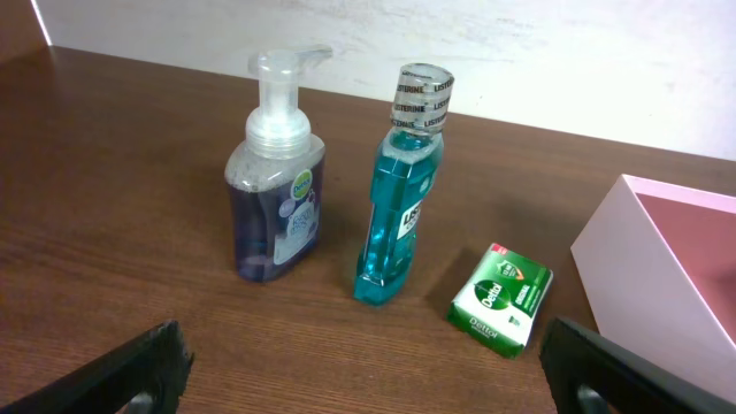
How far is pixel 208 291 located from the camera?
28.1 centimetres

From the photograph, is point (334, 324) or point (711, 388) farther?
point (334, 324)

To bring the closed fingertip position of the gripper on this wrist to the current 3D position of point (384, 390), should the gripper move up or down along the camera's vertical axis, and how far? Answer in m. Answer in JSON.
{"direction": "down", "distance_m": 0.085}

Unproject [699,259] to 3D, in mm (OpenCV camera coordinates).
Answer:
(314, 49, 352)

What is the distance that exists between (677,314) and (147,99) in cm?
60.4

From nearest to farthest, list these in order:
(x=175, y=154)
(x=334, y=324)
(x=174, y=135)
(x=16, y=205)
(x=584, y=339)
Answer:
(x=584, y=339) → (x=334, y=324) → (x=16, y=205) → (x=175, y=154) → (x=174, y=135)

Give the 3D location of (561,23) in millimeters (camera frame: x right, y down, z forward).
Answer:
(268, -258, 519)

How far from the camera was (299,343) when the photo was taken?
0.260 meters

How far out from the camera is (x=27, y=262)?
280 millimetres

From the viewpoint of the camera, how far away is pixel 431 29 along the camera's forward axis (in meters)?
0.540

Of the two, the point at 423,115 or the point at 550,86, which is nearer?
the point at 423,115

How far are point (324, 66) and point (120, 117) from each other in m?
0.292

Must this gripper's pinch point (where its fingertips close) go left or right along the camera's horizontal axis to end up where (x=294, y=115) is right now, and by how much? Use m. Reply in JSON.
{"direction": "left", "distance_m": 0.047}

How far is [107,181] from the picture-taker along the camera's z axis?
0.364 meters

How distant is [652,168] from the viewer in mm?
549

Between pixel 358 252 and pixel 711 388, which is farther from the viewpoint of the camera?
pixel 358 252

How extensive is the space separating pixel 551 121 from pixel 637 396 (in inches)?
24.31

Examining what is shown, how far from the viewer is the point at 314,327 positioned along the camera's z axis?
0.271m

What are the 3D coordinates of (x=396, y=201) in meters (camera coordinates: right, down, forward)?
(0.015, -0.004, 0.224)

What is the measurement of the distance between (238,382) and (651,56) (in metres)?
0.659

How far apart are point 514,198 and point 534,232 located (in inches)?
2.34

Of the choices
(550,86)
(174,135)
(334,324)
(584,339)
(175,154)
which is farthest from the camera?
(550,86)

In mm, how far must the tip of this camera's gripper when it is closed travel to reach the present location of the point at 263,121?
171

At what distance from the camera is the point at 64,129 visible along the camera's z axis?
0.424 metres

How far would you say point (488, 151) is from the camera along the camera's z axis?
0.520 meters

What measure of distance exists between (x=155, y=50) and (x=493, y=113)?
556 millimetres

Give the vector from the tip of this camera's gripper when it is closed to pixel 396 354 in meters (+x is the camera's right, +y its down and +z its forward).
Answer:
(0.019, 0.070, 0.167)
